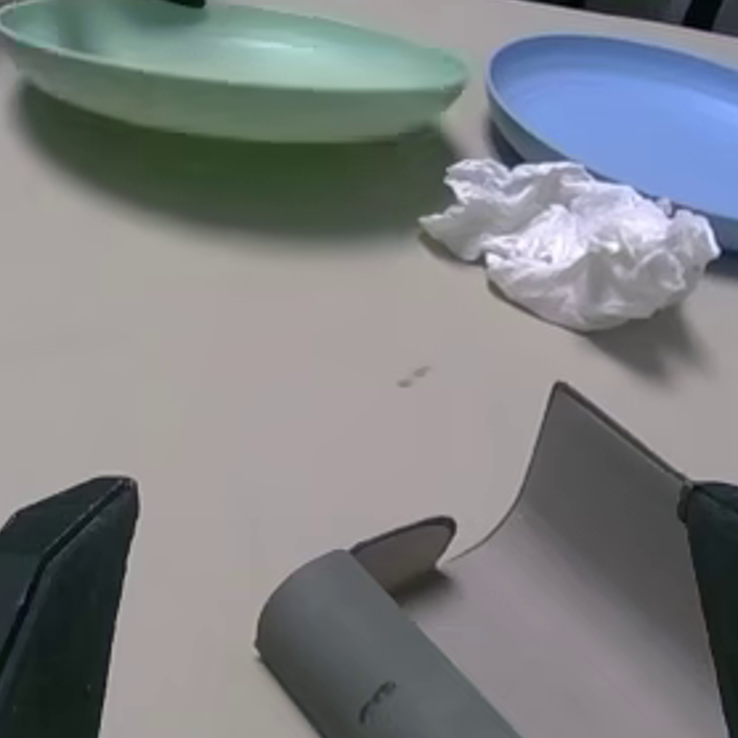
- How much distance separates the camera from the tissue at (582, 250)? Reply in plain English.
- Seen from the camera, the tissue at (582, 250) lies at a depth of 364mm.
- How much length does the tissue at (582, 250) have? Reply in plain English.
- Measured along its longest side, the tissue at (582, 250) is about 88mm.
